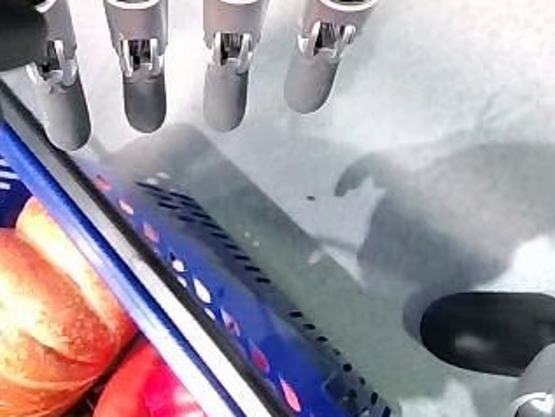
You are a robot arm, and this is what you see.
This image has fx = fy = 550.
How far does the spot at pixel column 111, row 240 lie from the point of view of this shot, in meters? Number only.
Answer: 0.258
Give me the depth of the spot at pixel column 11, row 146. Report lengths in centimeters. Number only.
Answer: 27.6
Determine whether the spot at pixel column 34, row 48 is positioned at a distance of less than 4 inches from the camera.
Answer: yes
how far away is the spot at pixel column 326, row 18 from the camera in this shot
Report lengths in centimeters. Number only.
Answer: 15.2
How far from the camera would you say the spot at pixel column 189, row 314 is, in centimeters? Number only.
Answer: 24.6
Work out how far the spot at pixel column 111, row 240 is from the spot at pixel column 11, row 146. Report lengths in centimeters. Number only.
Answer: 7.9
